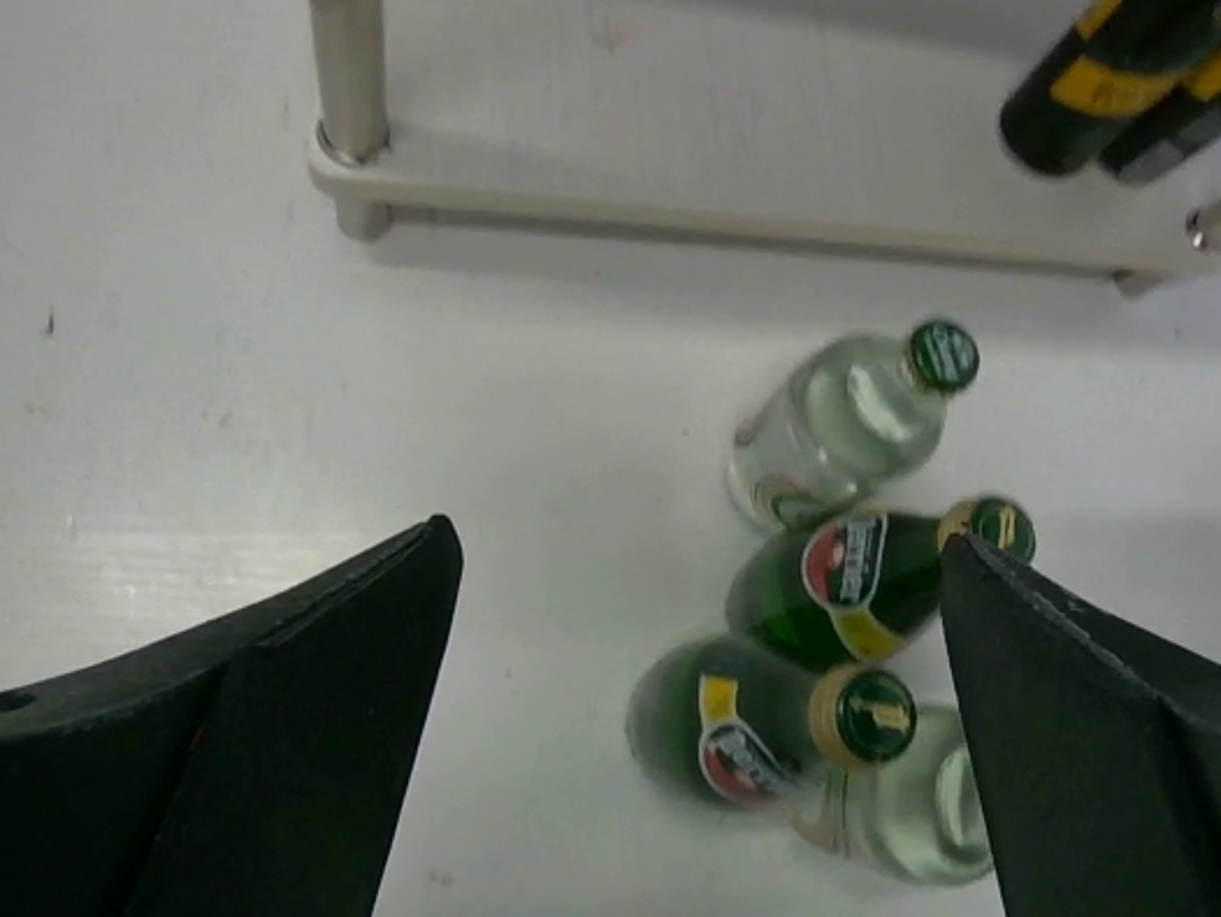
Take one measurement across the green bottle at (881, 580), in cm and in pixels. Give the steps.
Actual size ≈ 5.2 cm
Endpoints: (862, 512), (901, 646)
Size in pixels = √((901 - 862)² + (646 - 512)²) = 140 px
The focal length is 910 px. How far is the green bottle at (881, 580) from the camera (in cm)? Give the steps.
Distance = focal length · actual size / size in pixels = 910 · 5.2 / 140 = 33.8 cm
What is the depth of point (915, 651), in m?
0.463
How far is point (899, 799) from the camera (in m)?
0.317
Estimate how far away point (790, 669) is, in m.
0.307
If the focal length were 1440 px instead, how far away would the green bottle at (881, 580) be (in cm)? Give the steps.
Distance = focal length · actual size / size in pixels = 1440 · 5.2 / 140 = 53.5 cm
